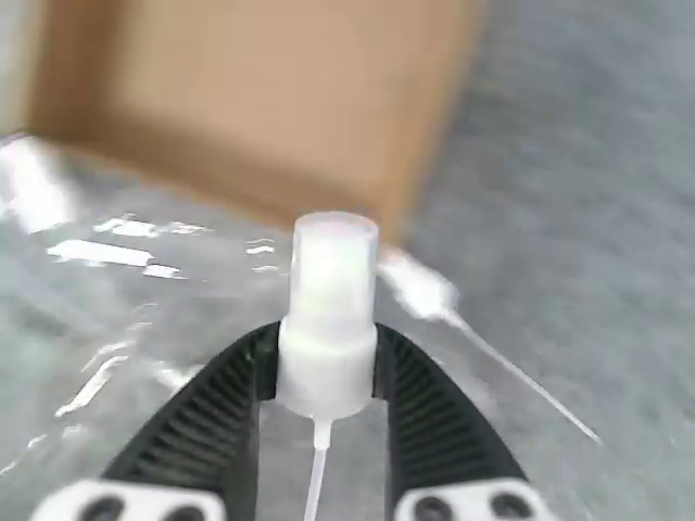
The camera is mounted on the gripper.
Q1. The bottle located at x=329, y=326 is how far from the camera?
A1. 12 cm

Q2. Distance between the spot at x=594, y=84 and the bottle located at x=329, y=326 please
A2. 21 cm

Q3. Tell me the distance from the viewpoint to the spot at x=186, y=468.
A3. 8 cm

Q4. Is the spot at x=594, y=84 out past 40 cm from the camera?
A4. no

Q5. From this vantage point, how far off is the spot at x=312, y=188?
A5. 25 cm

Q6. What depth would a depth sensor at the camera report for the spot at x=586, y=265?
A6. 27 cm

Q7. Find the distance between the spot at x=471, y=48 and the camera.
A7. 24 cm

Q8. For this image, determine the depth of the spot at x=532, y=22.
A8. 24 cm

